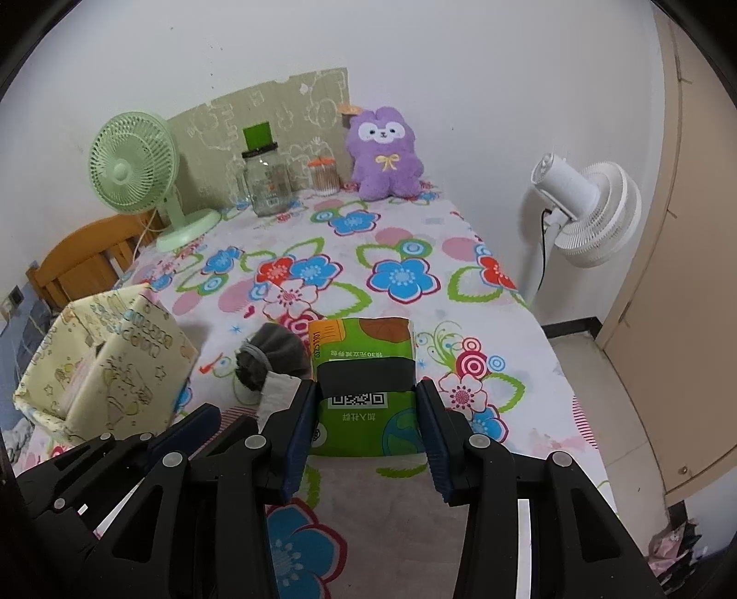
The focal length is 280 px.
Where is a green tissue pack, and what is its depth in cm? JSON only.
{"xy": [364, 382], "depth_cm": 11.4}
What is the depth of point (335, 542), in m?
0.134
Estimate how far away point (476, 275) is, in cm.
30.7
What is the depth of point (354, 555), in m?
0.126
